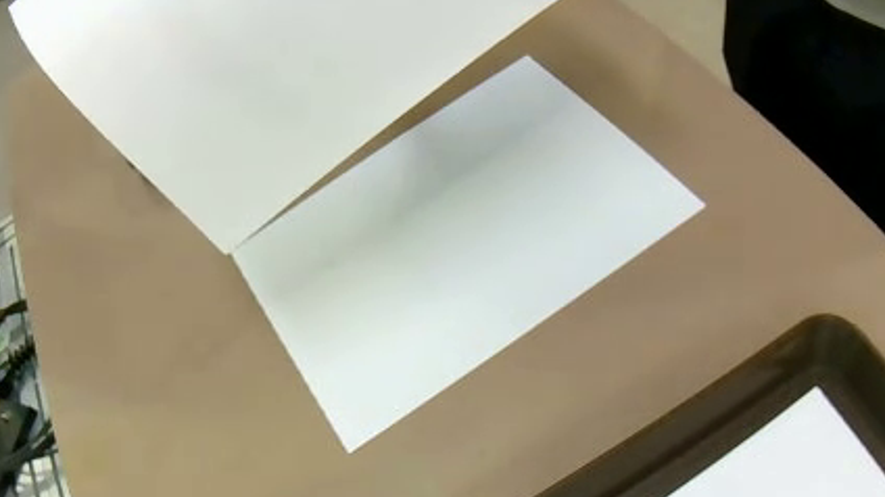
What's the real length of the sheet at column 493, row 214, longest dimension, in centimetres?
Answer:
29.1 centimeters
